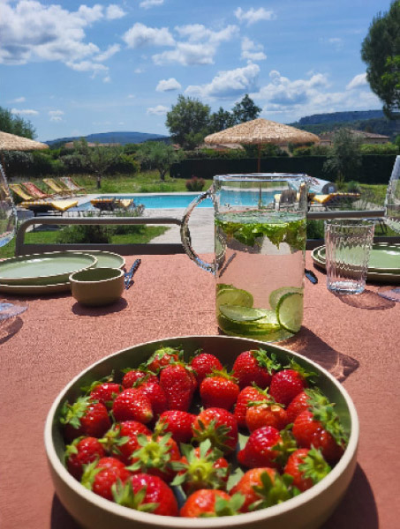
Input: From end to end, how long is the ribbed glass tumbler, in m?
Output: 0.129 m
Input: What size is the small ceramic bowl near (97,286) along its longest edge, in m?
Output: 0.085 m
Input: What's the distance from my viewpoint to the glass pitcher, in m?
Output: 0.953 m
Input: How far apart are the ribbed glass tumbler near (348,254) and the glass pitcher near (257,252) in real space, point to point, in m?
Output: 0.301 m
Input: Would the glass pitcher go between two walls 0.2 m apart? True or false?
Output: true
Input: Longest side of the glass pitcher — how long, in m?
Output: 0.233 m
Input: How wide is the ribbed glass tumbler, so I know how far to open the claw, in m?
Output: 0.076 m
